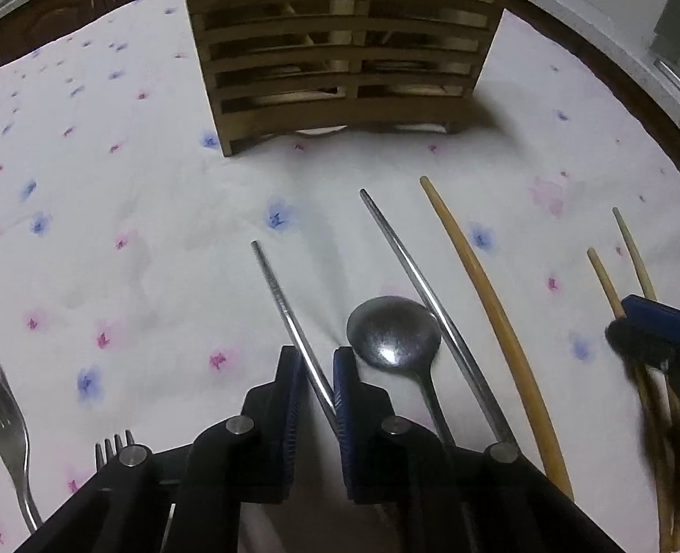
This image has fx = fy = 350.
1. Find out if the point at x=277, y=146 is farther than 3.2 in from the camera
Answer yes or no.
yes
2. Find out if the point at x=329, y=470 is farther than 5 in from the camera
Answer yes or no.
no
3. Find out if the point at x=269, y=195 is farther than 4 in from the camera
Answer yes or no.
yes
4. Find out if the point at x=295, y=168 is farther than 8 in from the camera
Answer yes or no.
no
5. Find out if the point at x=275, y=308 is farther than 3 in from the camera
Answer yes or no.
yes
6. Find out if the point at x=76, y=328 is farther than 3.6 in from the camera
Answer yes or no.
yes
